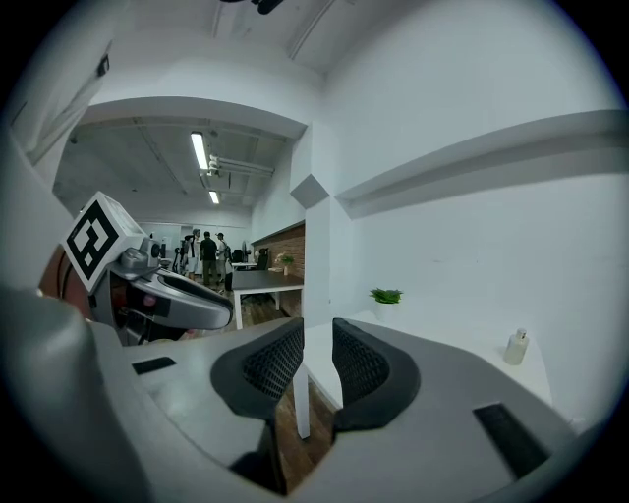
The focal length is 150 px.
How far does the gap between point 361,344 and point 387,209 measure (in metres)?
0.888

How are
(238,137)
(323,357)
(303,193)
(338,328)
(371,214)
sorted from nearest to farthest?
1. (338,328)
2. (323,357)
3. (371,214)
4. (303,193)
5. (238,137)

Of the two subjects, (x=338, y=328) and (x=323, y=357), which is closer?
(x=338, y=328)

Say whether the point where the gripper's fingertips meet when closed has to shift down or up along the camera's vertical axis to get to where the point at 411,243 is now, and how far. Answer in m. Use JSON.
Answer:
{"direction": "up", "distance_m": 0.077}

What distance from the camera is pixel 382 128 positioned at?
2.091ft

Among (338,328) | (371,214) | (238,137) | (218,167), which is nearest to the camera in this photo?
(338,328)

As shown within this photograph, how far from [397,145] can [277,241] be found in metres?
2.557

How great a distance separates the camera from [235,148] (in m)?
2.689

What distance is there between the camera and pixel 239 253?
5.196 m

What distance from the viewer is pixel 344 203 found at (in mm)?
1065

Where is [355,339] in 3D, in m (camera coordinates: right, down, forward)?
(0.024, 0.055, 0.080)

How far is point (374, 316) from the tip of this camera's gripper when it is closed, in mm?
717

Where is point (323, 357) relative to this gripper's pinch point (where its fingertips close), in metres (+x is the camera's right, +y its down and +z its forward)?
(0.032, 0.293, 0.302)

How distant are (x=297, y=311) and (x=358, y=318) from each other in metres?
1.460

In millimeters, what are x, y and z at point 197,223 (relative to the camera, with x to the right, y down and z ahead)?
(-4677, -958, 4904)

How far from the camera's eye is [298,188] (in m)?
1.163

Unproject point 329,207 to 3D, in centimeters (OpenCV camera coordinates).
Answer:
(9.6, -28.0, 101.4)

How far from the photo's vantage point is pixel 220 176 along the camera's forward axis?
3.115 m

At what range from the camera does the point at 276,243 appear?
114.41 inches

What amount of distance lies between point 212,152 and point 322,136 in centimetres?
324.5

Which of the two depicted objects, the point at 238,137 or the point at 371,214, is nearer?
the point at 371,214

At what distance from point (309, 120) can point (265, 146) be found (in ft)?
6.696

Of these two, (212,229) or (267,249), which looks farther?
(212,229)

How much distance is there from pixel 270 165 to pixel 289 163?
1492 millimetres

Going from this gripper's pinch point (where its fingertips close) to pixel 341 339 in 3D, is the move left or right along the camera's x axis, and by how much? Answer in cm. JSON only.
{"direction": "right", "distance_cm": 2.5}

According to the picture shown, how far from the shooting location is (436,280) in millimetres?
566

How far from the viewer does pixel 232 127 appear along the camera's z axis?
1890 mm
